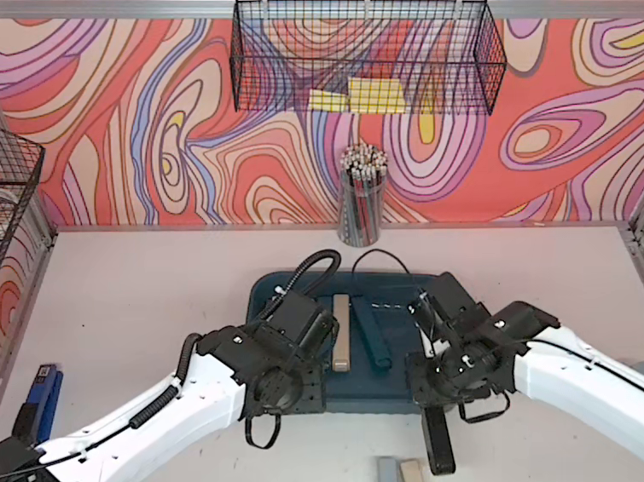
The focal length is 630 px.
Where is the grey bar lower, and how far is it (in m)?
(389, 470), 0.878 m
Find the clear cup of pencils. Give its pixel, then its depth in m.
(362, 191), 1.093 m
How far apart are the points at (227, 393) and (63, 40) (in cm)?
70.6
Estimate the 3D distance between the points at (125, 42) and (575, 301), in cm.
87.7
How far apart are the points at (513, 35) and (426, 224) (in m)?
0.40
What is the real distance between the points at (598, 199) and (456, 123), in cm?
35.8
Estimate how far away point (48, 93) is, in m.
1.03
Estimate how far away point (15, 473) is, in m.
0.44
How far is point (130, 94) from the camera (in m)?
1.04
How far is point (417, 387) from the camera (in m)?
0.76
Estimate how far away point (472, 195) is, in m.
1.21
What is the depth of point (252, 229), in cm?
126.6
